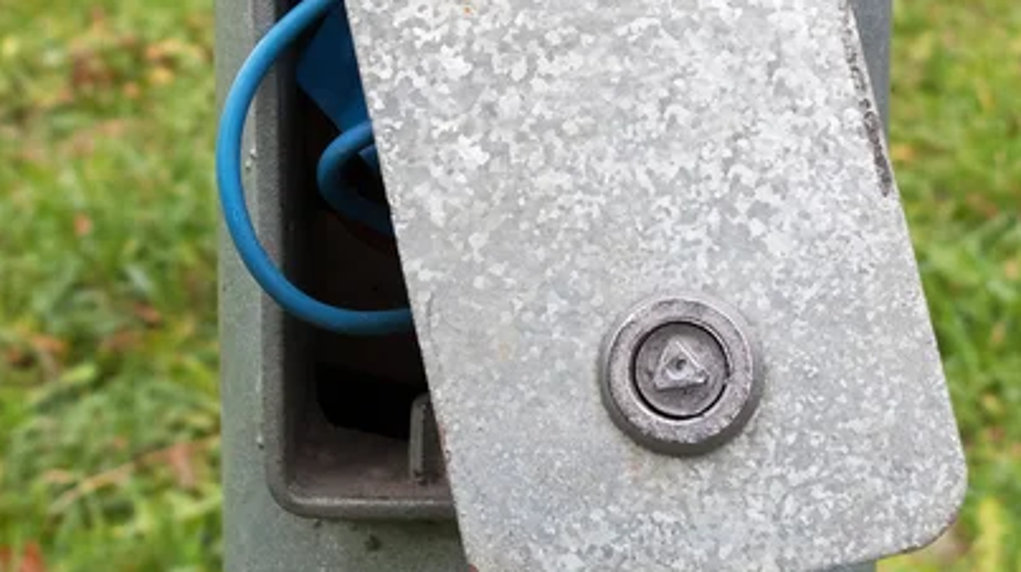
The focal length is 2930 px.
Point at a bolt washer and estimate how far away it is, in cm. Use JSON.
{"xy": [682, 375], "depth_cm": 57.2}
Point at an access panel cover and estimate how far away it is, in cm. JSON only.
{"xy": [619, 82], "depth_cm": 58.7}
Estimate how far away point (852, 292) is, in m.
0.584
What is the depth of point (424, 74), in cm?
59.1
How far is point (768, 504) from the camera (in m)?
0.580
